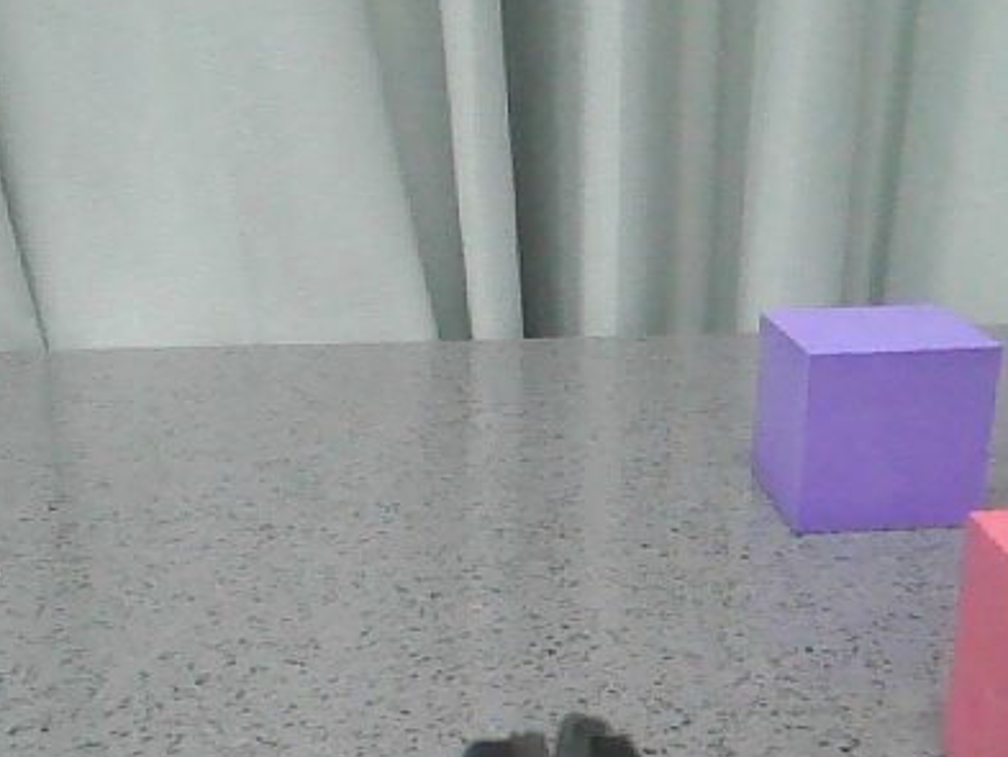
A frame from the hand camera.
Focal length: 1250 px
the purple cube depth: 38.6 cm
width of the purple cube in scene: 7.7 cm
